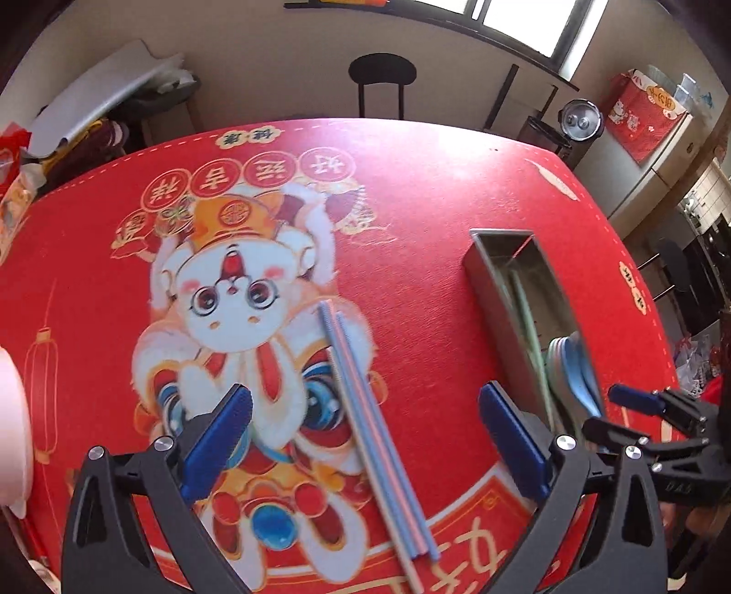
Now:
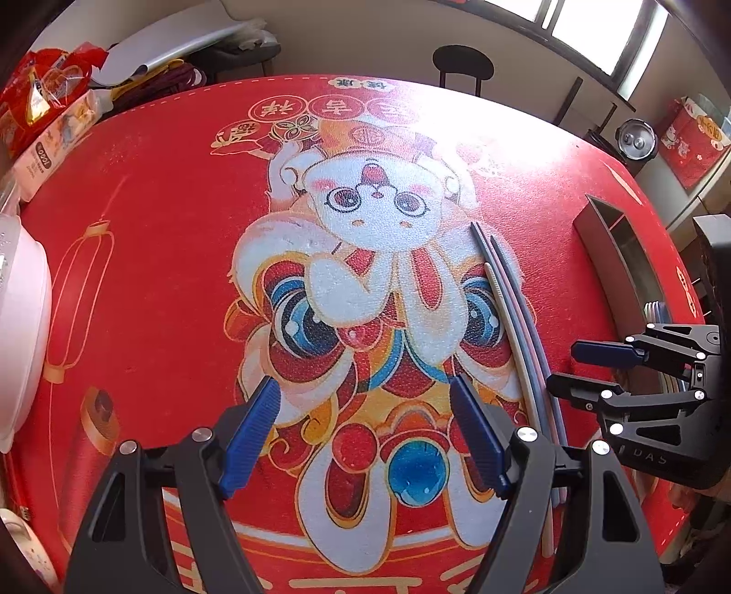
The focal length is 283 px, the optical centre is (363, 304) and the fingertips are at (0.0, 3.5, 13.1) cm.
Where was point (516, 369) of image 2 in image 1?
[356, 446]
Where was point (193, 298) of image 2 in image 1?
[114, 401]
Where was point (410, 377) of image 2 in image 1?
[257, 459]
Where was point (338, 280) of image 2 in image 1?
[199, 383]
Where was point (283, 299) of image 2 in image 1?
[166, 402]
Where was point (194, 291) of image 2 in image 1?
[113, 396]
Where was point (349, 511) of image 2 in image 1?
[232, 549]
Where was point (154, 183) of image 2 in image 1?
[75, 291]
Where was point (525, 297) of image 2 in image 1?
[374, 373]
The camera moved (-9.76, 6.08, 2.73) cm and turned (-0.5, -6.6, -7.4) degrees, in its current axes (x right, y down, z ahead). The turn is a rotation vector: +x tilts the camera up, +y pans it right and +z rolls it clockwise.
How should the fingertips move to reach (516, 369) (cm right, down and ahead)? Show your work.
Same point in image 1: (356, 446)
Lens distortion: too large to triangulate
Depth by eye ≈ 16.4 cm
Right of the camera ≈ 10.2 cm
Down from the camera ≈ 4.3 cm
From the fingertips = (right, down, depth) − fingertips = (10.2, 4.3, 16.4) − (0.0, 3.5, 13.1) = (10.2, 0.8, 3.3) cm
Between the fingers? no
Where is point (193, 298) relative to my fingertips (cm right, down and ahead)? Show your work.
Same point in image 1: (114, 401)
Lens distortion: too large to triangulate
Depth by eye ≈ 16.0 cm
Right of the camera ≈ -11.0 cm
Down from the camera ≈ -0.4 cm
From the fingertips = (right, down, depth) − fingertips = (-11.0, -0.4, 16.0) − (0.0, 3.5, 13.1) = (-11.0, -3.9, 2.9) cm
Between the fingers? no
